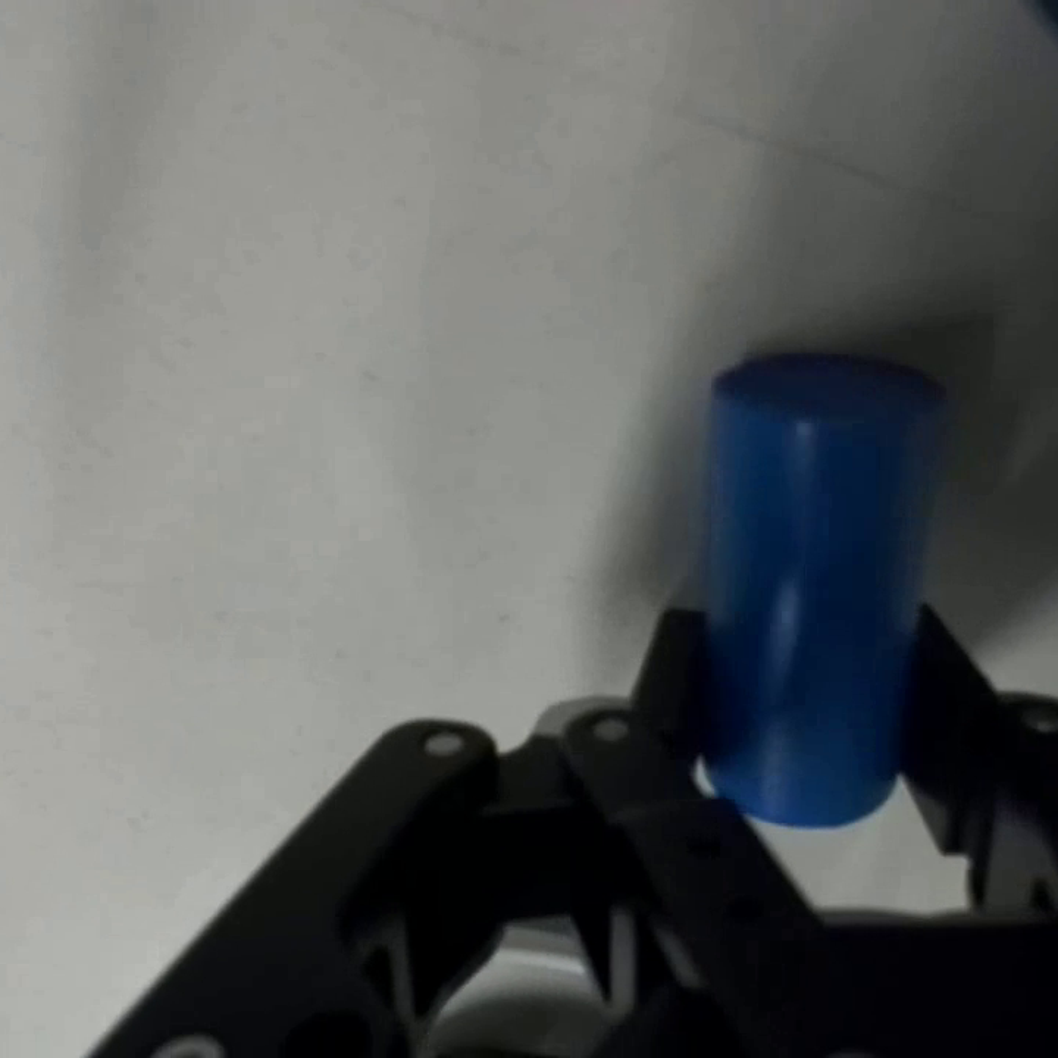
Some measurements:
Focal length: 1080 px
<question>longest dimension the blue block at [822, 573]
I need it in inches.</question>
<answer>Roughly 2.6in.</answer>
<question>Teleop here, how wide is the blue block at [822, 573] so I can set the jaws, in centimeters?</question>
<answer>About 2.9cm, judging by the image.</answer>
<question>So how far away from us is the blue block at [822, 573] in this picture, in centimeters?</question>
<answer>The depth is 13.7cm.</answer>
